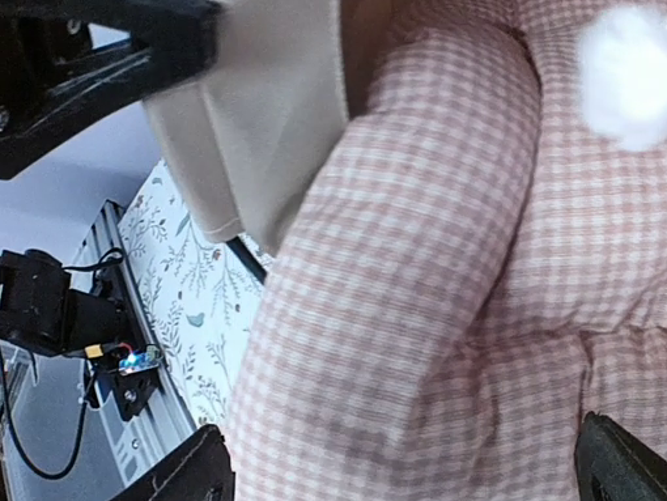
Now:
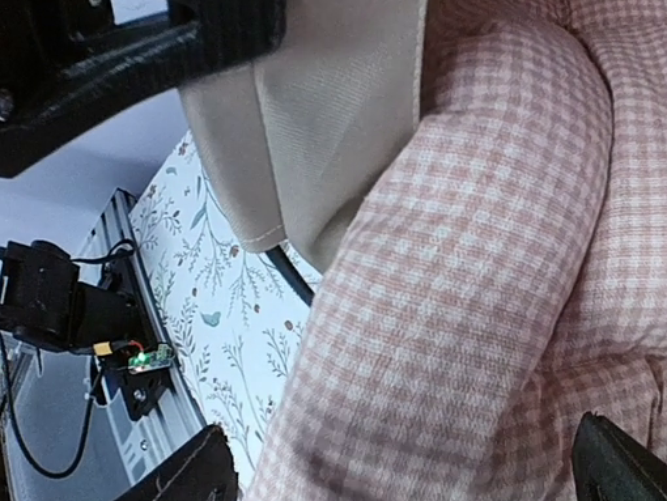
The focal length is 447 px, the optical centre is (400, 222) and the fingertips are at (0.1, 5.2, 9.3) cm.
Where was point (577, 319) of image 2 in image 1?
[505, 297]
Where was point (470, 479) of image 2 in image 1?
[397, 437]
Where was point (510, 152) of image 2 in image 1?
[427, 145]
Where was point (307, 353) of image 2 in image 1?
[258, 328]
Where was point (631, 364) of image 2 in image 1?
[561, 338]
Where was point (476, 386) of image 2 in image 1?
[400, 352]
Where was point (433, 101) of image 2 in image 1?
[365, 104]
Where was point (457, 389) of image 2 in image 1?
[382, 354]
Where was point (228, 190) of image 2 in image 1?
[189, 187]
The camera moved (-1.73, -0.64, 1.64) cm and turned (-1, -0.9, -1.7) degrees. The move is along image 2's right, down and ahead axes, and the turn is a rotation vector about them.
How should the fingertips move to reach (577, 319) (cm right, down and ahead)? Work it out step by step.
In image 1: (505, 297)
Lens distortion: too large to triangulate
Depth by eye ≈ 12.4 cm
Right of the camera ≈ 5.3 cm
Down from the camera ≈ 2.9 cm
Offset = (right, down, depth) − fingertips = (5.3, 2.9, 12.4) − (0.1, 5.2, 9.3) = (5.2, -2.3, 3.1) cm
If I closed now, would that point be between the fingertips? no
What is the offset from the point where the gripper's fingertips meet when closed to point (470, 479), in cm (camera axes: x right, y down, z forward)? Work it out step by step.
In image 1: (397, 437)
Lens distortion: too large to triangulate
Depth by eye ≈ 9.3 cm
Right of the camera ≈ 1.7 cm
Down from the camera ≈ 6.1 cm
Offset = (right, down, depth) − fingertips = (1.7, 6.1, 9.3) − (0.1, 5.2, 9.3) = (1.6, 0.9, 0.0) cm
If I closed now, would that point be between the fingertips? yes
